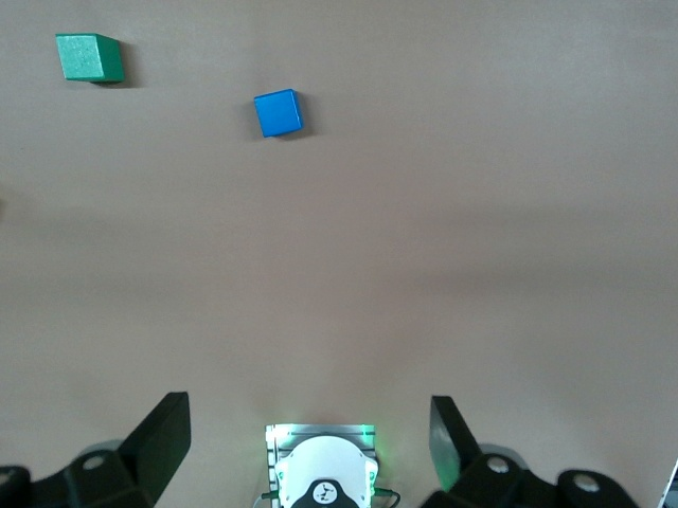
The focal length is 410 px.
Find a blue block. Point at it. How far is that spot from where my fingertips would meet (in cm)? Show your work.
Where the fingertips would meet: at (314, 404), depth ≈ 16.4 cm
Blue block: at (279, 111), depth ≈ 51.2 cm
Forward = object depth - fingertip depth = 51.2 - 16.4 = 34.8 cm
Right of the fingertips ≈ -6.7 cm
Down from the fingertips ≈ -24.0 cm
Distance = √(forward² + right² + down²) = √(34.8² + (-6.7)² + (-24.0)²) = 42.8 cm
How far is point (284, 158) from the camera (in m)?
0.575
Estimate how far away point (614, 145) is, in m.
0.574
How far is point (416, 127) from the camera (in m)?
0.564
